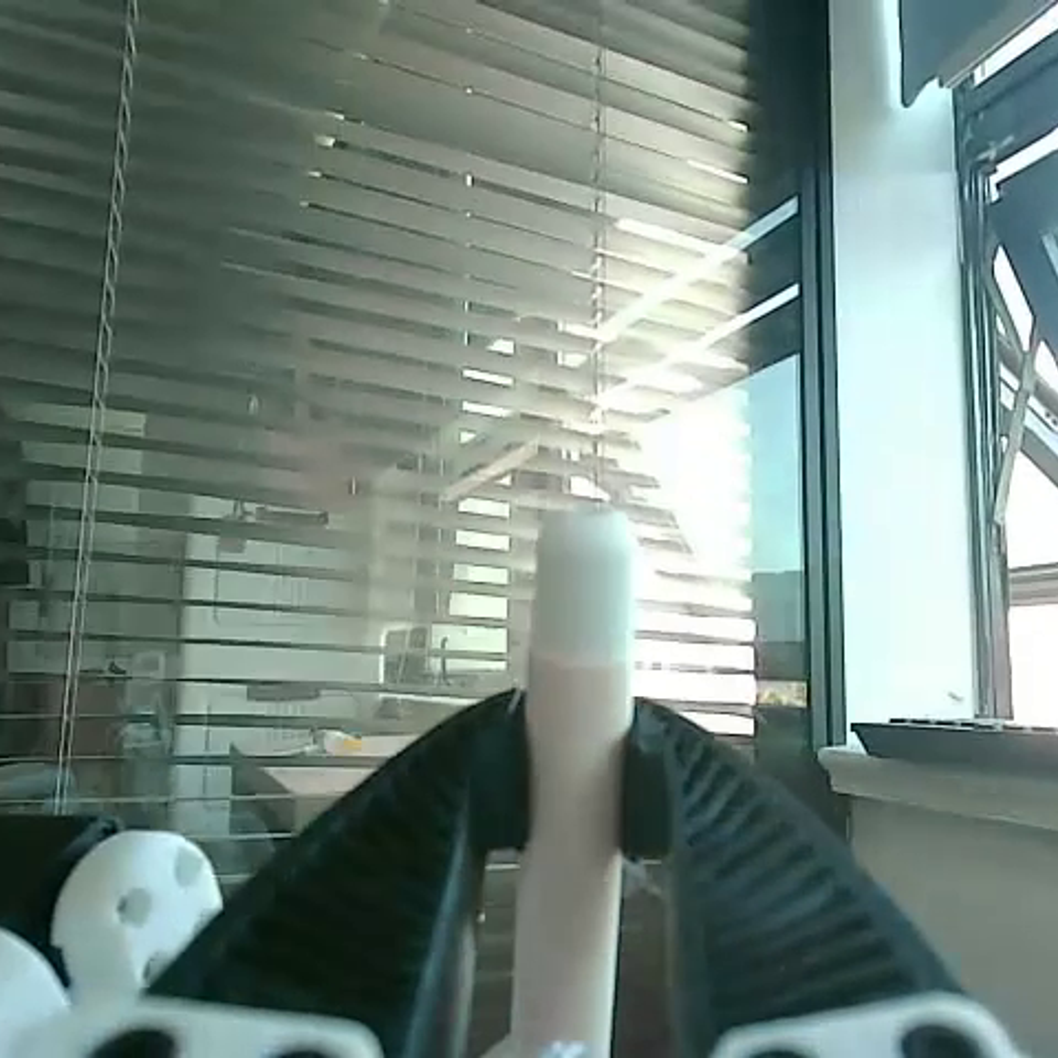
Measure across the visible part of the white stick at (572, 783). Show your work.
Real size ≈ 1.1 cm
Edge pixels: (529, 782), (619, 786)
Apparent size = sqrt((619 - 529)^2 + (786 - 782)^2) = 90 px
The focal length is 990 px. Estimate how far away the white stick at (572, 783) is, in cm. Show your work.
Depth = focal length * real size / apparent size = 990 * 1.1 / 90 = 12.1 cm
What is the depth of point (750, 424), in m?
0.791
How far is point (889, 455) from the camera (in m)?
0.800
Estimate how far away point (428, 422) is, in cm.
67.8
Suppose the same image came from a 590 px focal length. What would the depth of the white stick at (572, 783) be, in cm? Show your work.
Depth = focal length * real size / apparent size = 590 * 1.1 / 90 = 7.2 cm
